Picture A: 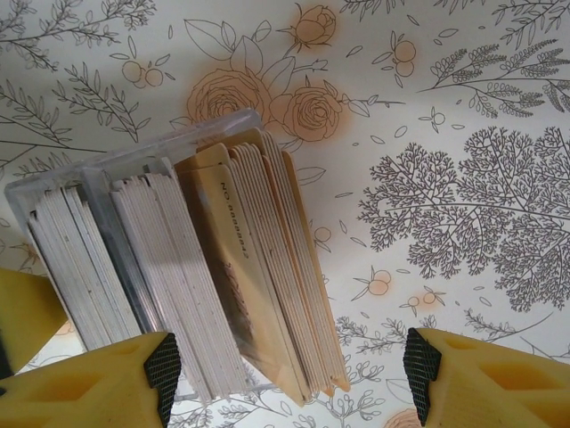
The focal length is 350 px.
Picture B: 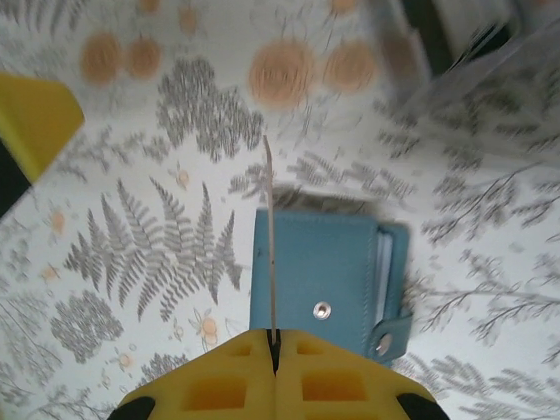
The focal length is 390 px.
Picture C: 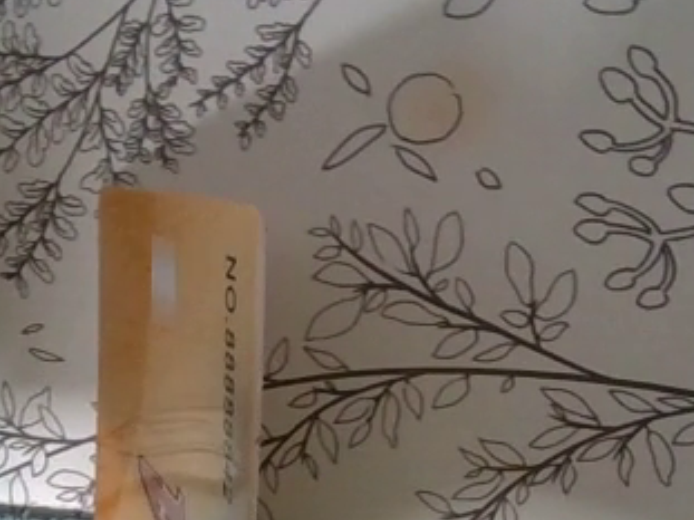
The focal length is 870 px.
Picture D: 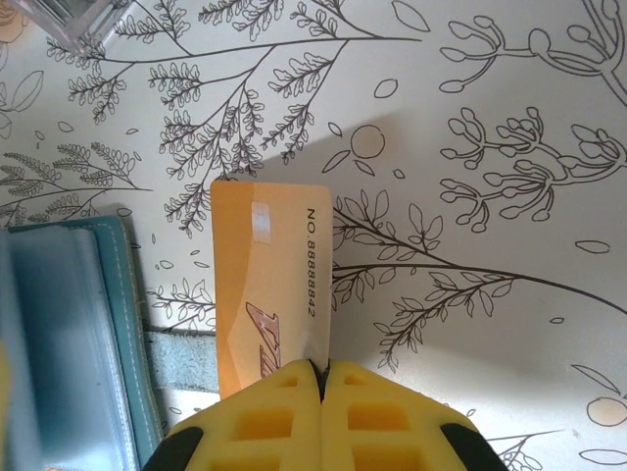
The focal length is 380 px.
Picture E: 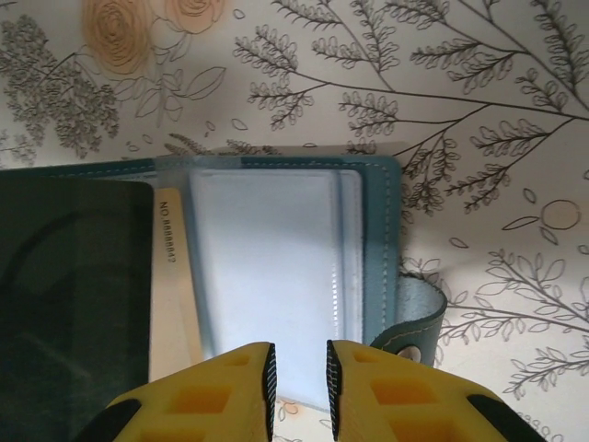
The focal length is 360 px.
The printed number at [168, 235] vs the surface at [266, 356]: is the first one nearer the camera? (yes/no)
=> no
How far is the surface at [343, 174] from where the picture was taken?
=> about 11.4 centimeters
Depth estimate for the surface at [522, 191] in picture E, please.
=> about 10.2 centimeters
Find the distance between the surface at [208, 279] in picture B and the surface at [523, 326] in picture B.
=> about 17.7 centimeters
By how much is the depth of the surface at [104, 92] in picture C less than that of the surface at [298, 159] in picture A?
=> 5.5 centimeters
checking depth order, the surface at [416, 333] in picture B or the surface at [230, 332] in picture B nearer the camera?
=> the surface at [416, 333] in picture B
